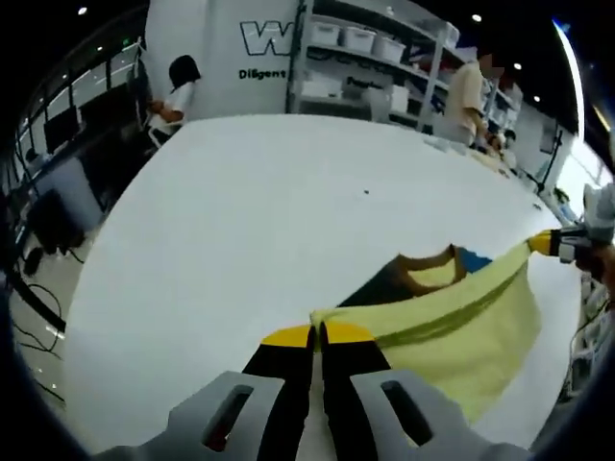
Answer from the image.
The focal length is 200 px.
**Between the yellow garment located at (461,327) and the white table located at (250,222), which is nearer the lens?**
The yellow garment

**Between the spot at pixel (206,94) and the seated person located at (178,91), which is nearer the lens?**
The seated person located at (178,91)

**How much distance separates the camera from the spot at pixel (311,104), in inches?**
78.4 in

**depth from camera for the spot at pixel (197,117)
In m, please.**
1.824 m

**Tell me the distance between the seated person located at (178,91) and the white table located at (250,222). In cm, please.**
161.3 cm

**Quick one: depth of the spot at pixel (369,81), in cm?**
206.2 cm

